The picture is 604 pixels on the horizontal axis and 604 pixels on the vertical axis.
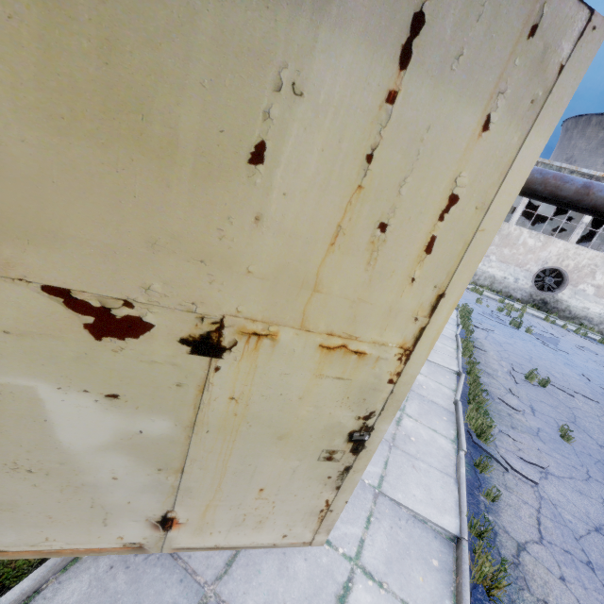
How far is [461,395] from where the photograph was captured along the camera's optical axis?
6.97 meters

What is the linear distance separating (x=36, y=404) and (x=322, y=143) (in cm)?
192

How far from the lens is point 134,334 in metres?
1.51

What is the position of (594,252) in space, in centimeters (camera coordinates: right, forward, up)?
(2104, 2175, 357)

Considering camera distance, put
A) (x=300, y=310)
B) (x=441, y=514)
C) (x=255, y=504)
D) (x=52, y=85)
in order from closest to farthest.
(x=52, y=85)
(x=300, y=310)
(x=255, y=504)
(x=441, y=514)

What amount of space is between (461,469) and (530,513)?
3.52 ft

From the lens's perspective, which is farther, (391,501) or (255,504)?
(391,501)

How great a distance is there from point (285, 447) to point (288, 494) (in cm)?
51

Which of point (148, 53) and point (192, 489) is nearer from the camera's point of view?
point (148, 53)

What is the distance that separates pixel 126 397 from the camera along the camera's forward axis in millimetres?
1656

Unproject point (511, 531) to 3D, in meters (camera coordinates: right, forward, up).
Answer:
(2.77, 3.99, -3.04)

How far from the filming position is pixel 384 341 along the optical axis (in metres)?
1.84

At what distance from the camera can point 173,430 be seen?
5.95 feet

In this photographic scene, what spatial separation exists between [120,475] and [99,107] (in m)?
1.99

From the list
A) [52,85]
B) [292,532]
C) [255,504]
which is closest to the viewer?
[52,85]

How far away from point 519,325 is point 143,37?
1859cm

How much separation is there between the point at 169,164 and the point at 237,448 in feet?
5.58

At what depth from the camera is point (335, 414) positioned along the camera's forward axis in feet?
6.65

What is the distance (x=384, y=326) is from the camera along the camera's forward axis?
70.7 inches

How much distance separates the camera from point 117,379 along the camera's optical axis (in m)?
1.60

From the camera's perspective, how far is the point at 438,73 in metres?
1.29

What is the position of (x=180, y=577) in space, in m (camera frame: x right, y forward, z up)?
(-1.01, 2.52, -2.29)

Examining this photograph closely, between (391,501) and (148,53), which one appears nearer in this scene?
(148,53)
